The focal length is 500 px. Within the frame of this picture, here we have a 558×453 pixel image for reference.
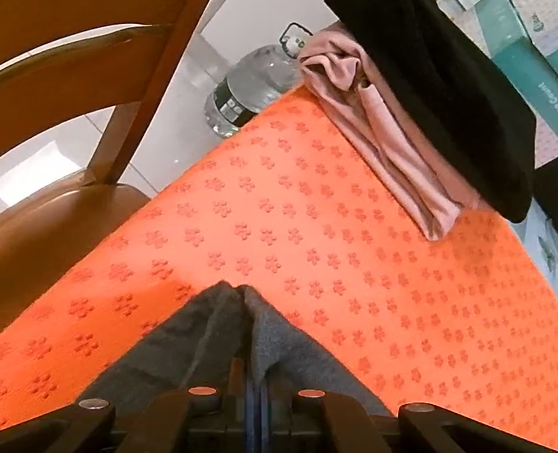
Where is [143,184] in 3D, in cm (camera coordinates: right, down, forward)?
(-33.8, -10.6, 120.9)

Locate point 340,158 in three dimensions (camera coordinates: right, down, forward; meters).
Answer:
(0.048, -0.053, 0.382)

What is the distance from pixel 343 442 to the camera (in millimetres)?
80

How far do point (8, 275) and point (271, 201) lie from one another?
38.4cm

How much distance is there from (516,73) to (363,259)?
0.879 ft

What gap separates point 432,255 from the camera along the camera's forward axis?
411mm

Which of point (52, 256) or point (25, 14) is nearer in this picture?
point (25, 14)

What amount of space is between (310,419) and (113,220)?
58.6 centimetres

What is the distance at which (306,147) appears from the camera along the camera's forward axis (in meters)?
0.36

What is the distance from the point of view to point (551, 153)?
504 millimetres

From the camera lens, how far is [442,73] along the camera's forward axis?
34.6 cm

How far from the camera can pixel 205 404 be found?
0.330ft

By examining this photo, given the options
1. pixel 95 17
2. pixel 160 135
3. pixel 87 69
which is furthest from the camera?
pixel 160 135

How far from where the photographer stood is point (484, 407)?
1.220 ft

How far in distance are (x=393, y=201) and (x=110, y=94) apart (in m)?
0.32

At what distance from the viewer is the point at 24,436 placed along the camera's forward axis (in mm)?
75

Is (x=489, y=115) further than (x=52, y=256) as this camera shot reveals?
No

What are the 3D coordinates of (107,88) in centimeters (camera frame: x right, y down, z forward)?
(-17.9, -14.7, 48.7)

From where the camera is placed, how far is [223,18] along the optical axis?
1.40m

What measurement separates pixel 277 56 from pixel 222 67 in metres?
0.28

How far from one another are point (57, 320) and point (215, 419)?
140 mm

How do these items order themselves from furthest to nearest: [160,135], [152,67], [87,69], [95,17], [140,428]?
[160,135] > [152,67] > [87,69] > [95,17] > [140,428]

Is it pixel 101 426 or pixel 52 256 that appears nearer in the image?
pixel 101 426
